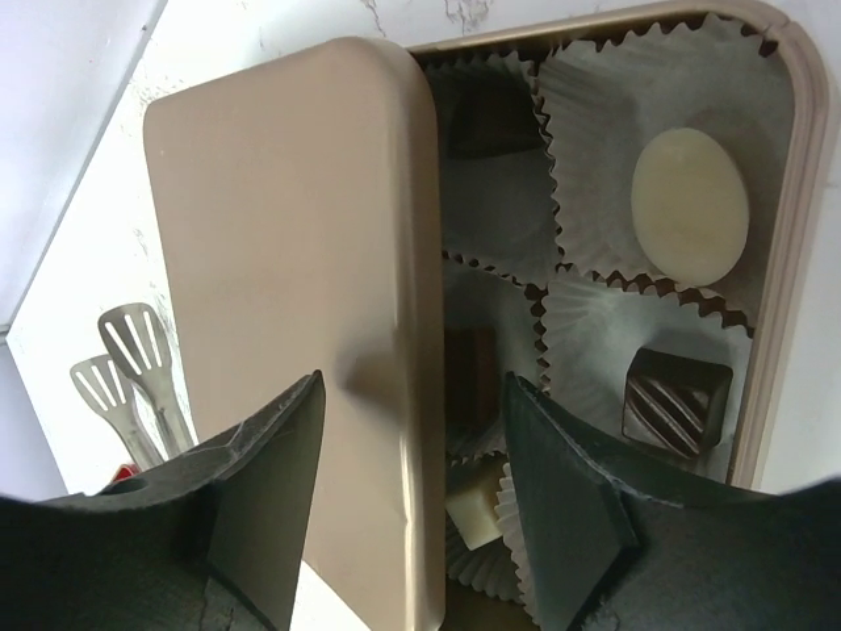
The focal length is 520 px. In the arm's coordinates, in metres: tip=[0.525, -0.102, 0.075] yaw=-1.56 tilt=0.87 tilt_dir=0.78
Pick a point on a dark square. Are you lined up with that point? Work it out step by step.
Dark square: pixel (469, 372)
Spot straight below the gripper: (411, 388)
Error right in the image: about -0.007 m, ignoring height (the point only appears right of the landing spot because of the viewpoint)
Error up in the image: about -0.010 m, ignoring height (the point only appears above the landing spot because of the viewpoint)
Image right, in the arm's axes = (cos(yaw), sin(yaw)) = (cos(-1.56), sin(-1.56)) = (0.011, -1.000)
Image up, in the arm's axes = (-sin(yaw), cos(yaw)) = (1.000, 0.011)
Move = error right * image right + error up * image up = -0.007 * (0.011, -1.000) + (-0.010) * (1.000, 0.011) = (-0.010, 0.007) m
Target = tip + move = (0.525, -0.102) + (-0.010, 0.007) = (0.515, -0.095) m
Distance to move = sqrt((-0.010)^2 + 0.007^2) = 0.012 m
Lined up (within 0.02 m)? 0.012 < 0.02, so yes
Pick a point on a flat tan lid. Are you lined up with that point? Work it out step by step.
Flat tan lid: pixel (291, 263)
Spot straight below the gripper: (411, 388)
Error right in the image: about -0.042 m
Error up in the image: about 0.033 m
Image right, in the arm's axes = (cos(yaw), sin(yaw)) = (cos(-1.56), sin(-1.56)) = (0.011, -1.000)
Image up, in the arm's axes = (-sin(yaw), cos(yaw)) = (1.000, 0.011)
Move = error right * image right + error up * image up = -0.042 * (0.011, -1.000) + 0.033 * (1.000, 0.011) = (0.033, 0.042) m
Target = tip + move = (0.525, -0.102) + (0.033, 0.042) = (0.558, -0.060) m
Distance to move = sqrt(0.033^2 + 0.042^2) = 0.053 m
Lined up (within 0.02 m)? 0.053 >= 0.02, so no
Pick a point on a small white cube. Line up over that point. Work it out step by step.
Small white cube: pixel (473, 505)
Spot straight below the gripper: (411, 388)
Error right in the image: about 0.003 m
Error up in the image: about -0.055 m
Image right, in the arm's axes = (cos(yaw), sin(yaw)) = (cos(-1.56), sin(-1.56)) = (0.011, -1.000)
Image up, in the arm's axes = (-sin(yaw), cos(yaw)) = (1.000, 0.011)
Move = error right * image right + error up * image up = 0.003 * (0.011, -1.000) + (-0.055) * (1.000, 0.011) = (-0.055, -0.004) m
Target = tip + move = (0.525, -0.102) + (-0.055, -0.004) = (0.470, -0.106) m
Distance to move = sqrt((-0.055)^2 + (-0.004)^2) = 0.055 m
Lined up before moving (within 0.02 m)? 0.055 >= 0.02, so no
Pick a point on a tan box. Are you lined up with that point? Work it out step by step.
Tan box: pixel (775, 263)
Spot straight below the gripper: (411, 388)
Error right in the image: about 0.079 m
Error up in the image: about 0.041 m
Image right, in the arm's axes = (cos(yaw), sin(yaw)) = (cos(-1.56), sin(-1.56)) = (0.011, -1.000)
Image up, in the arm's axes = (-sin(yaw), cos(yaw)) = (1.000, 0.011)
Move = error right * image right + error up * image up = 0.079 * (0.011, -1.000) + 0.041 * (1.000, 0.011) = (0.042, -0.079) m
Target = tip + move = (0.525, -0.102) + (0.042, -0.079) = (0.567, -0.181) m
Distance to move = sqrt(0.042^2 + (-0.079)^2) = 0.089 m
Lined up (within 0.02 m)? 0.089 >= 0.02, so no
